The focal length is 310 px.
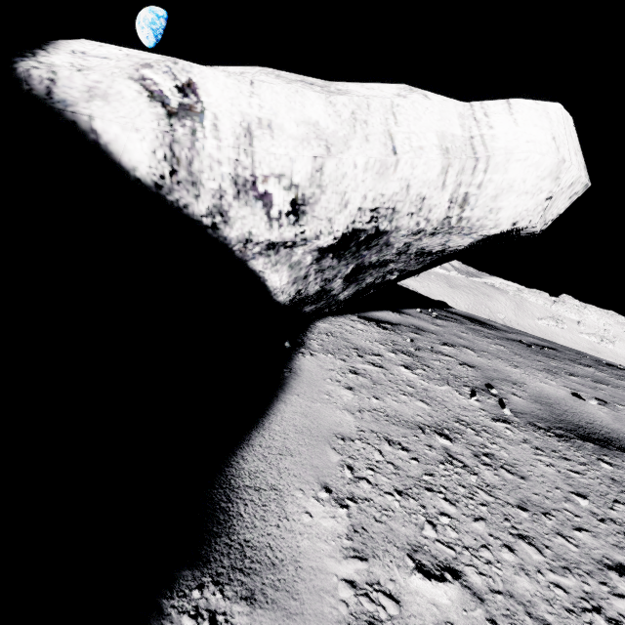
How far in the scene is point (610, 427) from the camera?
7.52 ft

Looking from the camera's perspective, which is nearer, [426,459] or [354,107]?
[426,459]

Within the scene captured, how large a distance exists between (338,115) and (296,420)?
2.06 meters

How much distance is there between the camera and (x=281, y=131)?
206 centimetres

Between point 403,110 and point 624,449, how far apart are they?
276 centimetres

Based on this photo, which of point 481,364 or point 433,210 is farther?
point 481,364

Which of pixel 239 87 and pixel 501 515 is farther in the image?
pixel 239 87

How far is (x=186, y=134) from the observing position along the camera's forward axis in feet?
6.00

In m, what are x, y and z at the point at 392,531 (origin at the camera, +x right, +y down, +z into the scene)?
(0.30, 0.82, 1.16)

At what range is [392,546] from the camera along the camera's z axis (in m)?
1.11

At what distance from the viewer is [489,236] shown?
2.72 m

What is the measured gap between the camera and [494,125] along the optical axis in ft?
7.73

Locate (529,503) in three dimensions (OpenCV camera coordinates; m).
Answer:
(0.99, 0.87, 1.42)

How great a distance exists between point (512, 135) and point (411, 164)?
2.70 ft

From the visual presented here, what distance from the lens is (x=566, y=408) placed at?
8.07 feet

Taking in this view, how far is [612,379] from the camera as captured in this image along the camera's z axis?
3625 mm

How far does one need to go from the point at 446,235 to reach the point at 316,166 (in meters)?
1.35

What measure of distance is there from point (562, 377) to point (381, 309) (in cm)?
227

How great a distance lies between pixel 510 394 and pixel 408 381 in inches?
34.4

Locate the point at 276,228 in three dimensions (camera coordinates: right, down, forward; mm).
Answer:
(-258, -611, 2262)

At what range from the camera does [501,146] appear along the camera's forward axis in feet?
7.50

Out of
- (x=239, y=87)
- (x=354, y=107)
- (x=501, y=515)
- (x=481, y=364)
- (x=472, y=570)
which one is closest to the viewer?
(x=472, y=570)

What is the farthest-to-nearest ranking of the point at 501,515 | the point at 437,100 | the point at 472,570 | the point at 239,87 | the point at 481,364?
1. the point at 481,364
2. the point at 437,100
3. the point at 239,87
4. the point at 501,515
5. the point at 472,570
